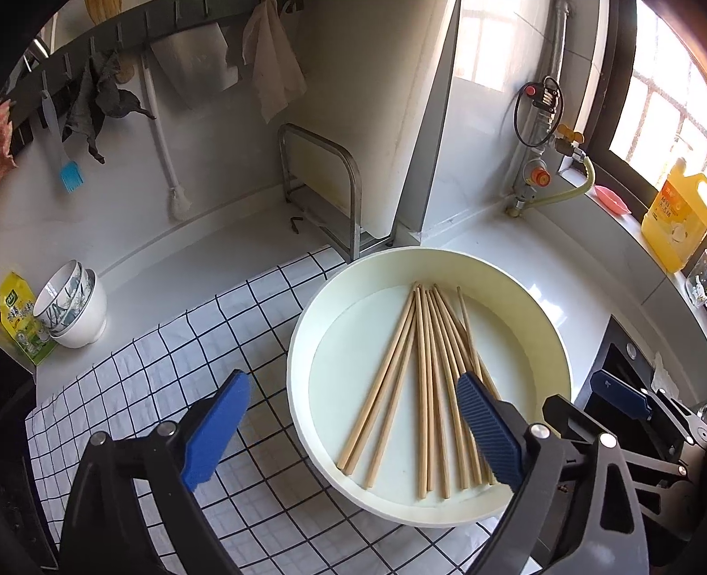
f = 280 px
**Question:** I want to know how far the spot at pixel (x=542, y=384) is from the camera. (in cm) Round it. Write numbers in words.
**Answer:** twenty-five centimetres

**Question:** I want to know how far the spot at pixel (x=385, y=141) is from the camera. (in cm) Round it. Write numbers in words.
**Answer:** twenty-six centimetres

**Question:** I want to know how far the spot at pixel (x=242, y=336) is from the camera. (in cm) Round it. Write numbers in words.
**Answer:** thirty-two centimetres

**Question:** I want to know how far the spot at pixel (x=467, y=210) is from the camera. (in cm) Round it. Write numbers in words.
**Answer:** forty-four centimetres

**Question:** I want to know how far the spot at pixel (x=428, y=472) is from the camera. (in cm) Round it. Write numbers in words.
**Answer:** twenty-one centimetres

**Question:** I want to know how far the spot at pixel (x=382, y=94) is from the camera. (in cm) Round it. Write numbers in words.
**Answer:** twenty-three centimetres

